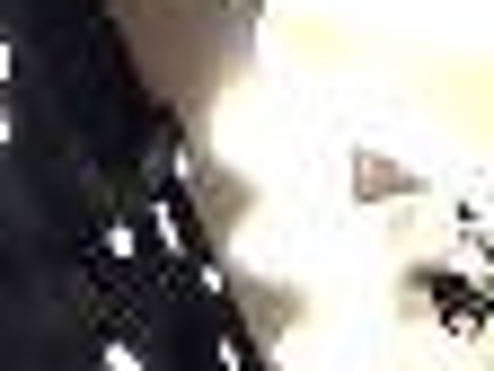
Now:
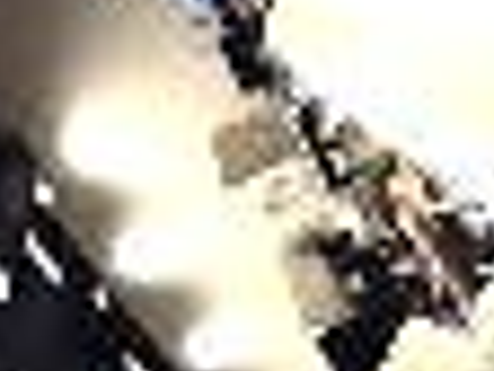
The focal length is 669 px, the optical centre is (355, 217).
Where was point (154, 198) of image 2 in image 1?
[283, 197]
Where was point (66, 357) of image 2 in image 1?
[166, 327]
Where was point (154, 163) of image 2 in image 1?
[290, 163]
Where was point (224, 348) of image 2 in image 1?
[316, 357]
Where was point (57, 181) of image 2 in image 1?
[197, 158]
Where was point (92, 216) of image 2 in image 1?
[221, 200]
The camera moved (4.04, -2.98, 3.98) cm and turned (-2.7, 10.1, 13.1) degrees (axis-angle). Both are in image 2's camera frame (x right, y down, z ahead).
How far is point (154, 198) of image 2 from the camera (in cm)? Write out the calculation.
Same point in image 1: (283, 197)
Lens distortion: small
With the camera's turn undone = (283, 197) rotated by (2.7, -10.1, -13.1) degrees = (154, 196)
Parallax in y = 196 - 198 = -2 px, too small to triangulate
Depth ≈ 595.7 cm
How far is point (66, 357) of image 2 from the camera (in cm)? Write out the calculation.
Same point in image 1: (166, 327)
Lens distortion: too large to triangulate
Depth ≈ 514.5 cm
